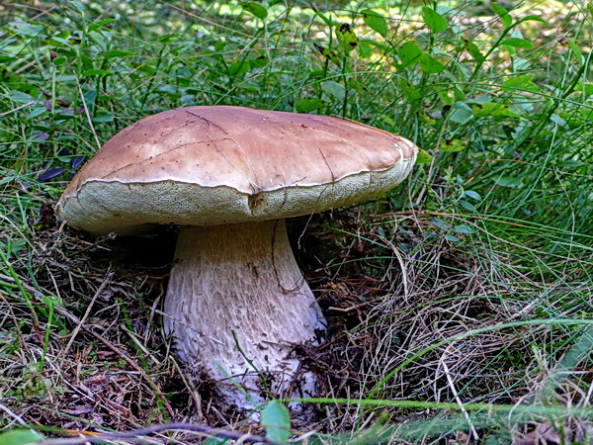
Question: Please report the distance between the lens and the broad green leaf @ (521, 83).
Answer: 0.452 m

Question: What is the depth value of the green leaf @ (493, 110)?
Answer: 0.469 m

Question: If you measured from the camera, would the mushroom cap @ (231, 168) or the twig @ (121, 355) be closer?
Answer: the mushroom cap

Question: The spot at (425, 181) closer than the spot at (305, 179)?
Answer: no

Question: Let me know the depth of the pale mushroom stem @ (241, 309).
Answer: 0.421 m

